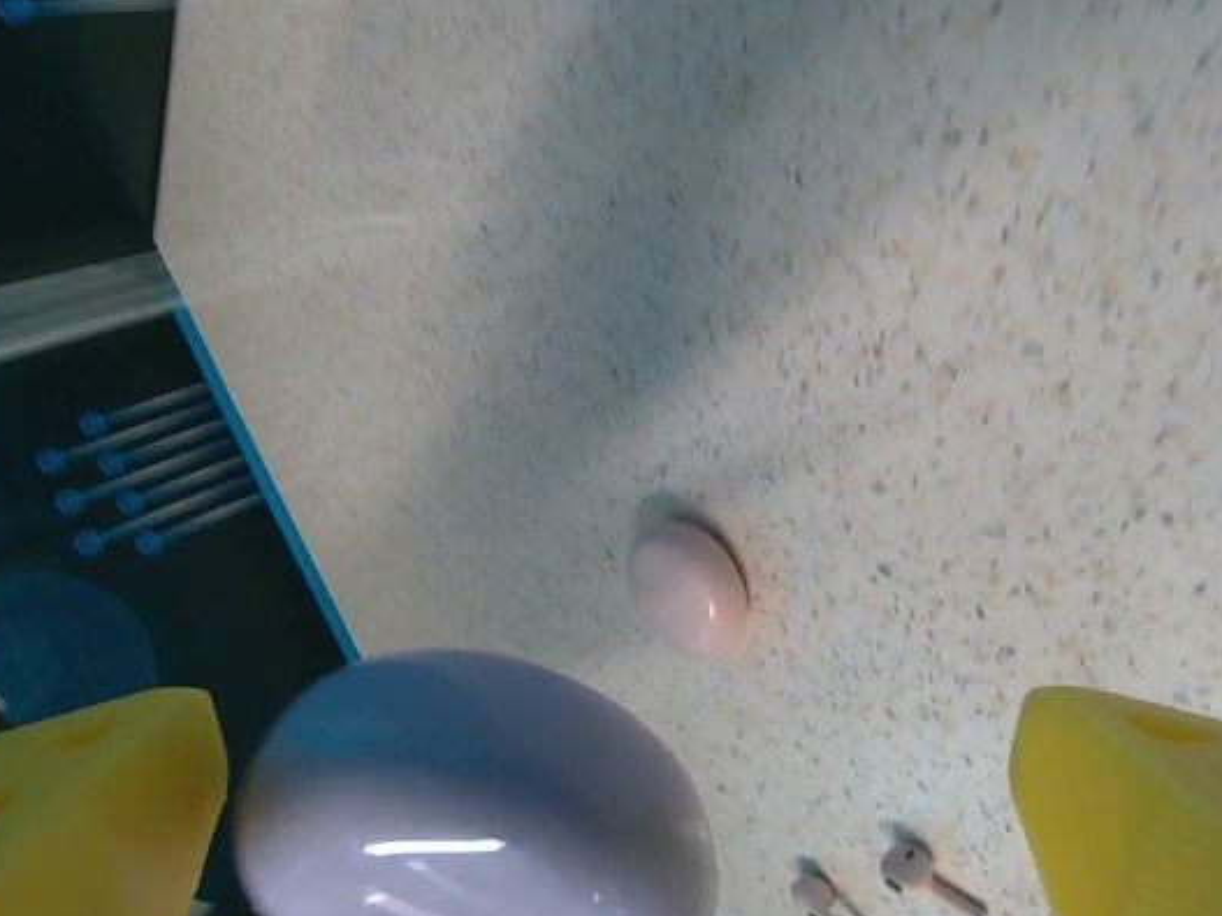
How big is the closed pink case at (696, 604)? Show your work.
True size ~ 4.8 cm
Opposite edges: (658, 527), (721, 653)
Size in pixels = sqrt((721 - 658)**2 + (653 - 527)**2) = 141 px
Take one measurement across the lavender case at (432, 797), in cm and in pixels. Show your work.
True size ~ 4.6 cm
Opposite edges: (239, 797), (699, 797)
Size in pixels = 699 - 239 = 460 px
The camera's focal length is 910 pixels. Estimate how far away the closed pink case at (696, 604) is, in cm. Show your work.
Distance = focal length * true size / size in pixels = 910 * 4.8 / 141 = 31.0 cm
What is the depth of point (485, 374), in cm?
40.1
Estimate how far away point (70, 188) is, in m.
0.65
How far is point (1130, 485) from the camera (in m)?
0.20
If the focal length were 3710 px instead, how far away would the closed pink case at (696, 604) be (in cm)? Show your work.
Distance = focal length * true size / size in pixels = 3710 * 4.8 / 141 = 126.3 cm
